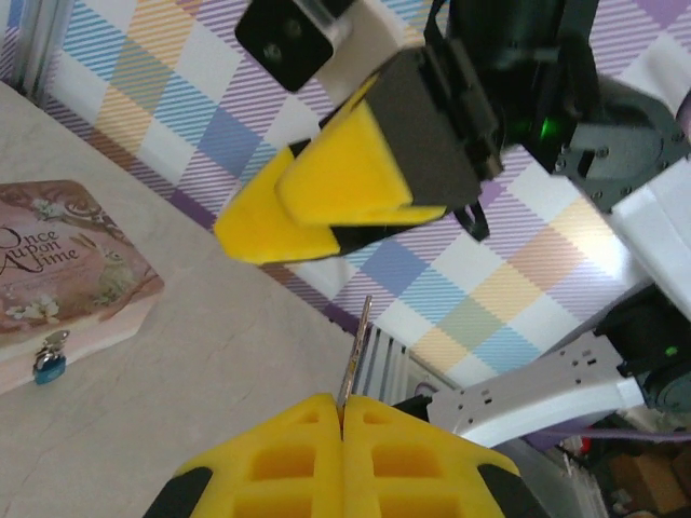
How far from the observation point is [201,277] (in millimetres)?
627

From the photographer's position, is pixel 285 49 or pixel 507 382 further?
pixel 507 382

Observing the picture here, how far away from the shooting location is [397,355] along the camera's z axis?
78.6 centimetres

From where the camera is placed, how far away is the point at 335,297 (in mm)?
804

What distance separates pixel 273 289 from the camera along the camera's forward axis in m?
0.71

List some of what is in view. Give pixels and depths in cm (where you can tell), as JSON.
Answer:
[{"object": "pink box", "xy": [64, 254], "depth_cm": 41.3}, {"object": "thin dark key", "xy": [357, 346]}]

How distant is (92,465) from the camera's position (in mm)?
379

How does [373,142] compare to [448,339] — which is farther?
[448,339]

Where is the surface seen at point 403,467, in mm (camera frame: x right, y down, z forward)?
(11, 36, 73)

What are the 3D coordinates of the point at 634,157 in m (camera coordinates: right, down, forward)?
(0.160, -0.056, 0.227)

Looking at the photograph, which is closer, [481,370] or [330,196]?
[330,196]

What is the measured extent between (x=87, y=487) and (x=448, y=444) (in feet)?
1.36

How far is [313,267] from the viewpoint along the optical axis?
2.581ft

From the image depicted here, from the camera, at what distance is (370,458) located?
0.222 feet

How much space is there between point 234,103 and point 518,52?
1.828 feet

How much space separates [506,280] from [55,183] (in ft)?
2.17

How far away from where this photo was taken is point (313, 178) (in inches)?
5.21

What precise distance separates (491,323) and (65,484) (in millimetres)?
655
